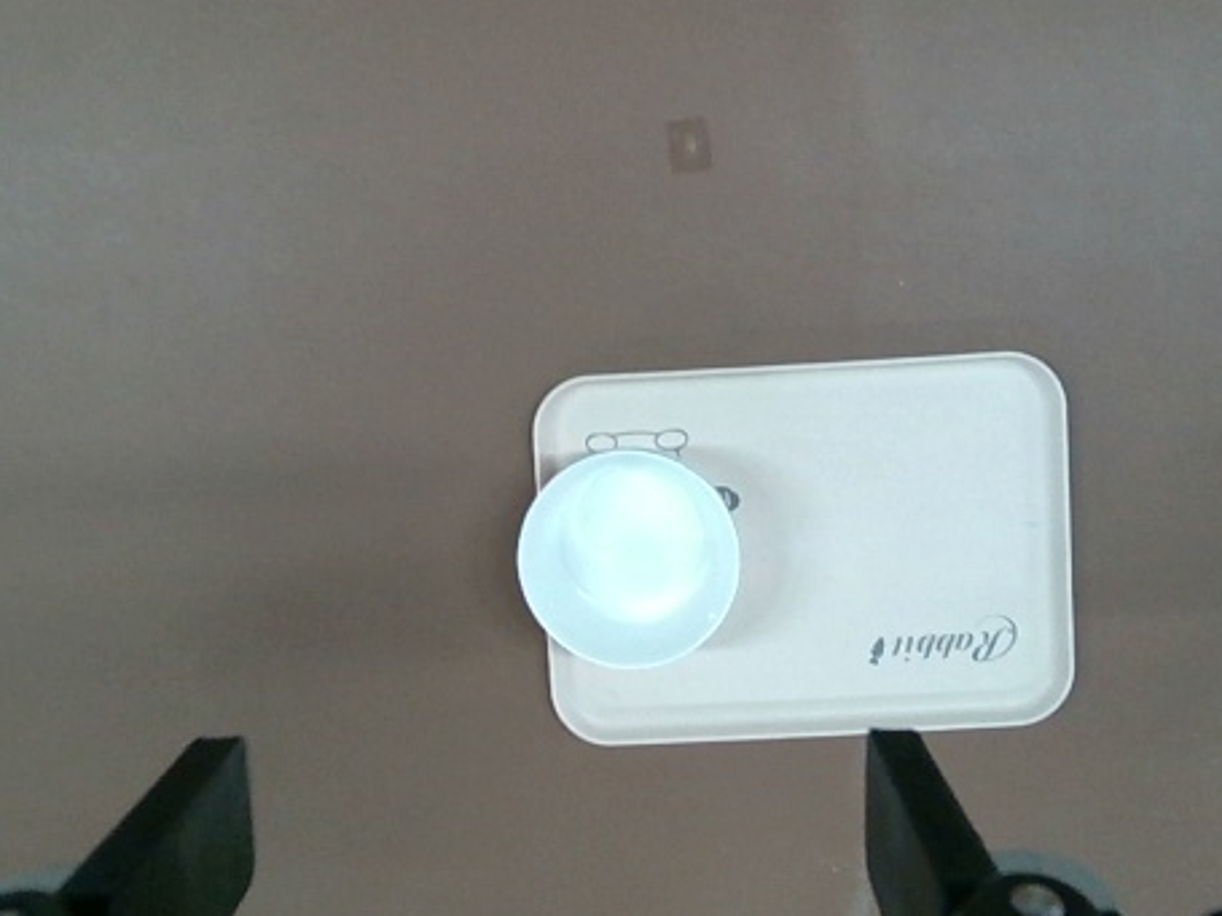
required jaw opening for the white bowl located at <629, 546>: 11.8 centimetres
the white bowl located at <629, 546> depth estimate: 60.0 centimetres
